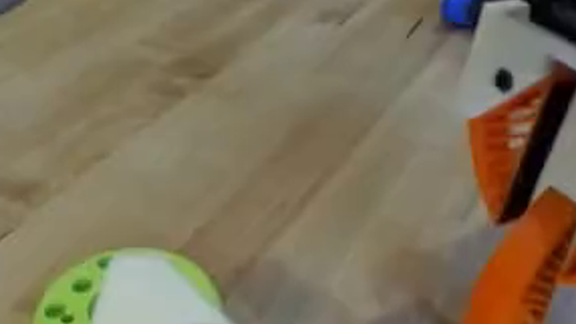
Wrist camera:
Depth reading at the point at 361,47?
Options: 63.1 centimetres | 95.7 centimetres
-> 63.1 centimetres
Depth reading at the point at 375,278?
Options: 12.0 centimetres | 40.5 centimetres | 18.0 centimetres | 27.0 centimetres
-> 40.5 centimetres
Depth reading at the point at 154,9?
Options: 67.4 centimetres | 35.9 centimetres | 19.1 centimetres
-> 67.4 centimetres
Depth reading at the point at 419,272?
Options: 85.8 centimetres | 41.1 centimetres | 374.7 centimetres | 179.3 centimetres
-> 41.1 centimetres
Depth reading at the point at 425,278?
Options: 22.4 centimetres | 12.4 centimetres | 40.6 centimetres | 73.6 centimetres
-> 40.6 centimetres
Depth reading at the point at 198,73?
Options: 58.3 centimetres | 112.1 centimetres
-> 58.3 centimetres
